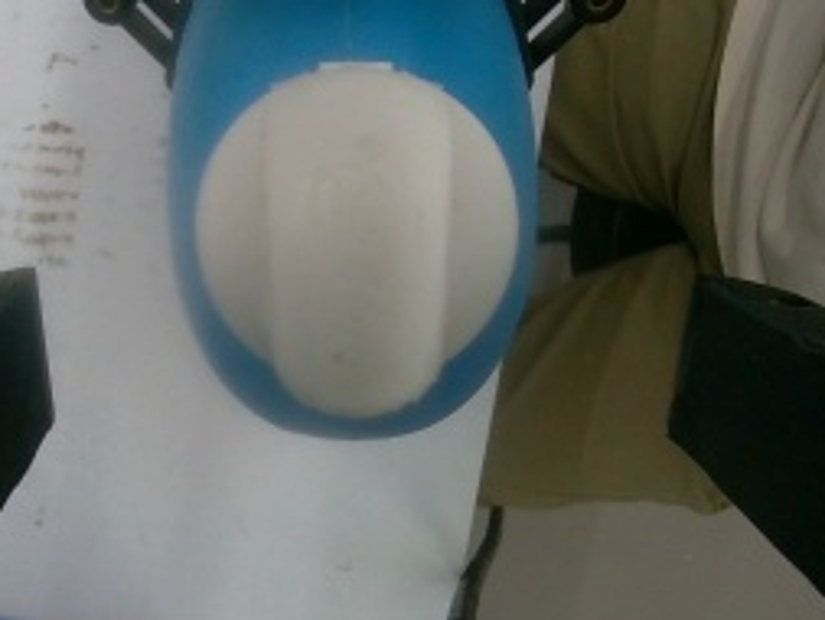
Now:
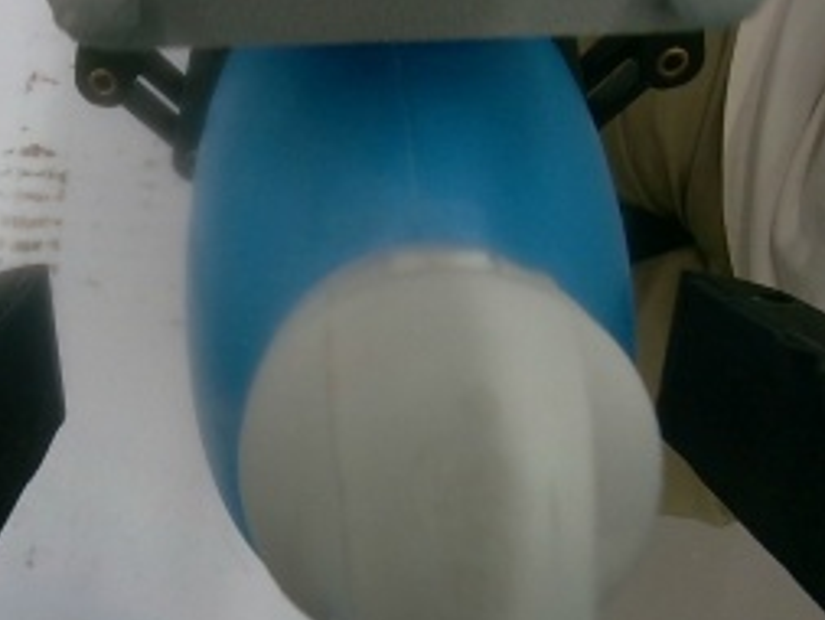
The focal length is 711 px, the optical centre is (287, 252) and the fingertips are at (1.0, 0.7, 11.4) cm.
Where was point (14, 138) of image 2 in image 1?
[35, 115]
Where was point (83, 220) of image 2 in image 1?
[98, 193]
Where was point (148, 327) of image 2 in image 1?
[157, 298]
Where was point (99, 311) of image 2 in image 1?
[112, 280]
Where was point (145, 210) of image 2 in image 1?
[156, 185]
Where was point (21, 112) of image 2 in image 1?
[42, 90]
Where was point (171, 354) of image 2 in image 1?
[178, 324]
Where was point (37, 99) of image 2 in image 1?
[57, 78]
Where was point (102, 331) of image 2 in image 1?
[113, 300]
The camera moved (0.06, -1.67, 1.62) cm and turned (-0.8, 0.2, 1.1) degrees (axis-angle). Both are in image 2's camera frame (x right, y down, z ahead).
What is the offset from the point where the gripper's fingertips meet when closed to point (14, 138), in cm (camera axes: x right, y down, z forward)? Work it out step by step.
Match in image 1: (35, 115)
Lens distortion: small
With the camera's turn undone = (35, 115) rotated by (0.8, -0.2, -1.1) degrees = (29, 109)
Disparity in y = 109 - 138 = -29 px
Pixels from centre = 109 - 252 = -143 px
Depth = (focal length * move down - pixels from centre * move ahead) / disparity = (711 * (-1.67) - (-143) * 1.62) / (-29) = (-1187.37 - (-231.66)) / (-29) = -955.71 / (-29) = 33.0 cm
Right of the camera = (x - centre x) * depth / focal length = (14 - 287) * 33.0 / 711 = -12.7 cm
Down from the camera = (y - centre y) * depth / focal length = (138 - 252) * 33.0 / 711 = -5.3 cm
From the fingertips = (right, down, depth) - fingertips = (-12.7, -5.3, 33.0) - (1.0, 0.7, 11.4) = (-13.7, -6.0, 21.6) cm
Between the fingers? no
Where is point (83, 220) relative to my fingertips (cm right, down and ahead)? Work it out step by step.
Match in image 1: (98, 193)
Lens distortion: small
With the camera's turn undone = (98, 193) rotated by (0.8, -0.2, -1.1) degrees = (94, 187)
Disparity in y = 187 - 220 = -33 px
Pixels from centre = 187 - 252 = -65 px
Depth = (focal length * move down - pixels from centre * move ahead) / disparity = (711 * (-1.67) - (-65) * 1.62) / (-33) = (-1187.37 - (-105.3)) / (-33) = -1082.07 / (-33) = 32.8 cm
Right of the camera = (x - centre x) * depth / focal length = (83 - 287) * 32.8 / 711 = -9.4 cm
Down from the camera = (y - centre y) * depth / focal length = (220 - 252) * 32.8 / 711 = -1.5 cm
From the fingertips = (right, down, depth) - fingertips = (-9.4, -1.5, 32.8) - (1.0, 0.7, 11.4) = (-10.4, -2.2, 21.4) cm
Between the fingers? no
